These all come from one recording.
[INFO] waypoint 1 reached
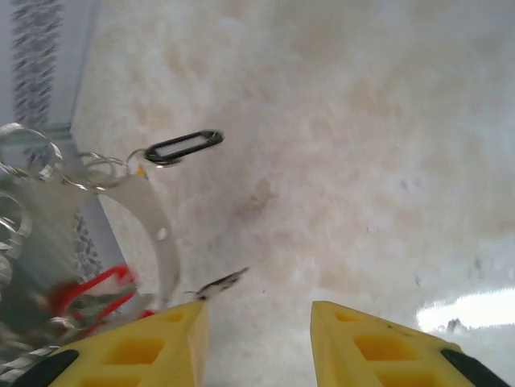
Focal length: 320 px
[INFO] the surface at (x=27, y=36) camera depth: 563 millimeters
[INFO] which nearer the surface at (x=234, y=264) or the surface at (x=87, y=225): the surface at (x=234, y=264)
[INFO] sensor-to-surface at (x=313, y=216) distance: 312 millimeters
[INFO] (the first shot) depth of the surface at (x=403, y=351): 67 millimeters
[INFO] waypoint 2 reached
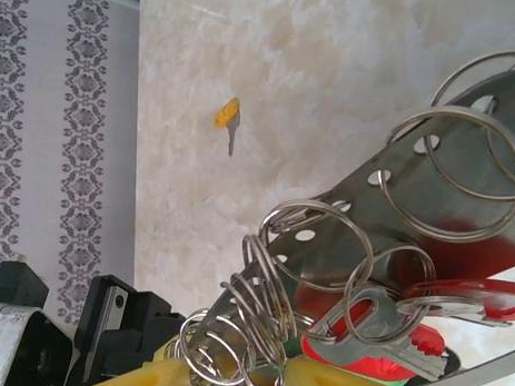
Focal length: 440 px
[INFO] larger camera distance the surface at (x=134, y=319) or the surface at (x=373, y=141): the surface at (x=373, y=141)
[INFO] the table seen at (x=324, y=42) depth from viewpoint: 425 millimeters
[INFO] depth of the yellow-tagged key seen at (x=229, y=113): 529 millimeters
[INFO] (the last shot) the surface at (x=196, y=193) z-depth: 582 millimeters
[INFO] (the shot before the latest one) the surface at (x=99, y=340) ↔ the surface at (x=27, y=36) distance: 701 millimeters
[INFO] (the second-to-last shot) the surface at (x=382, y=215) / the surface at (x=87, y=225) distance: 746 millimeters
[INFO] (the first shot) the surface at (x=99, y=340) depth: 68 millimeters
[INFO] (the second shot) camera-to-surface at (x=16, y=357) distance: 124 millimeters
